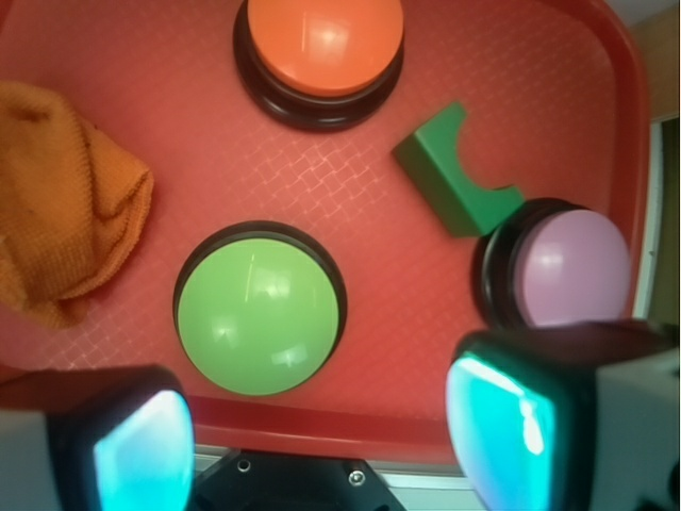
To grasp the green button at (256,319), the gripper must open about 7 cm.
